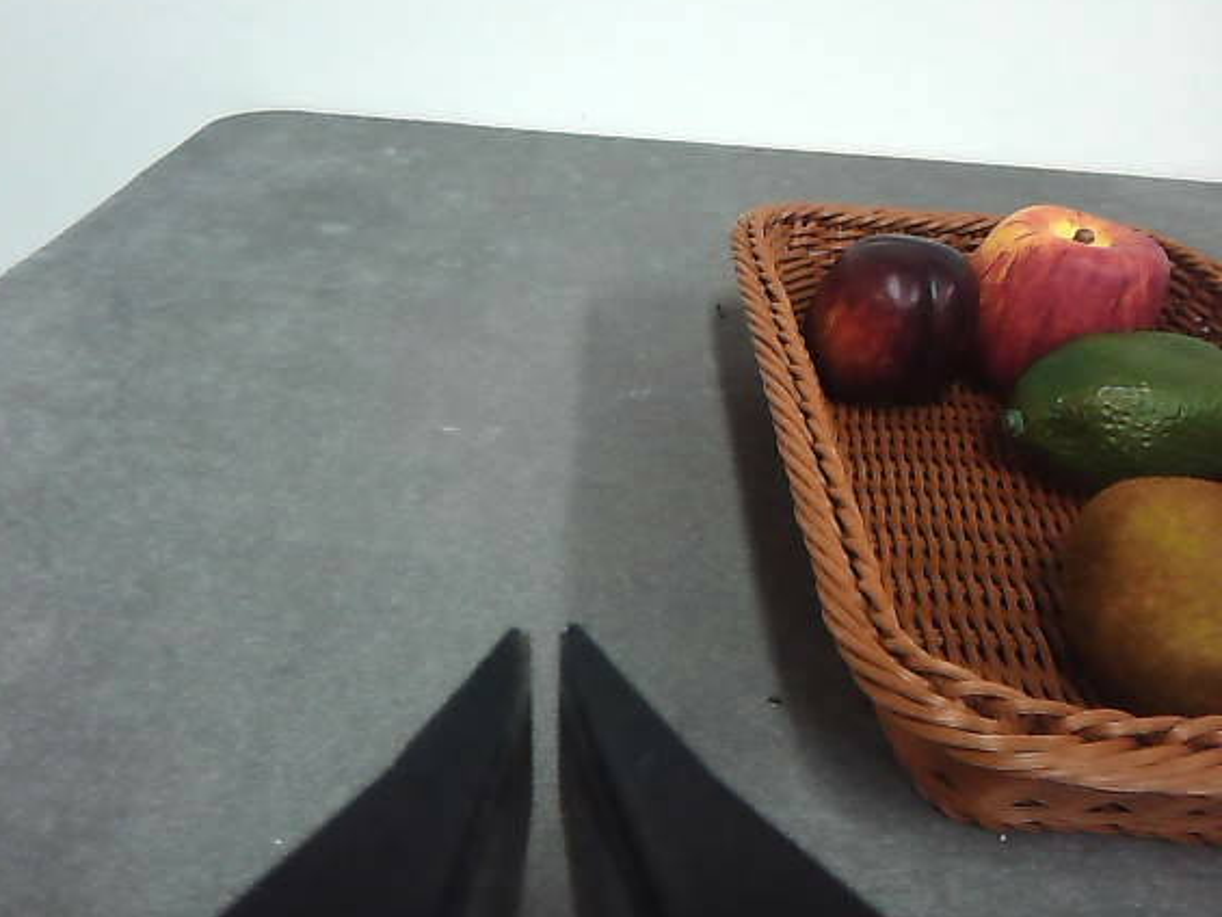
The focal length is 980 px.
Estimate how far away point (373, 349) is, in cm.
42.7
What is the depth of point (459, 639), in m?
0.284
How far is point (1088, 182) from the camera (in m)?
0.681
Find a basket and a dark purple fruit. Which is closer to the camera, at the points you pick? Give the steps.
Basket: at (931, 533), depth: about 32.3 cm
Dark purple fruit: at (892, 312), depth: about 36.1 cm
Comparison: 32.3 < 36.1
Closer to the camera: basket
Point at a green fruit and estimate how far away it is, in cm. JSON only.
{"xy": [1114, 407], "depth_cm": 31.7}
